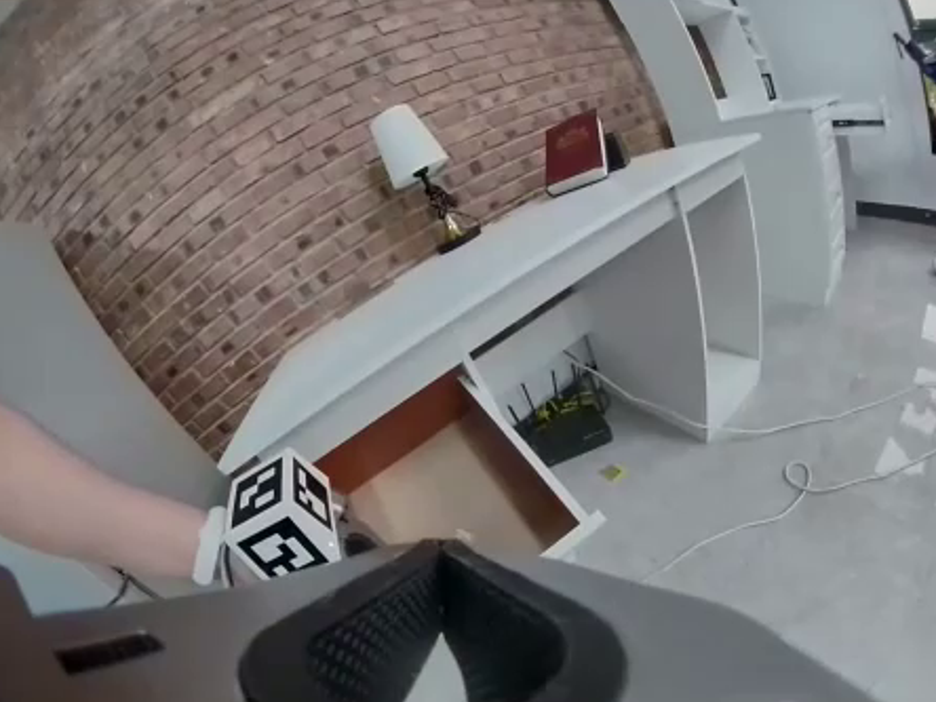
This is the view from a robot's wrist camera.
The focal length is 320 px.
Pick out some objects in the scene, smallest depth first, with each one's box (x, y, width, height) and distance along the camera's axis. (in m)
red book: [546, 110, 61, 86]; 0.639 m
white table lamp: [371, 105, 110, 148]; 0.647 m

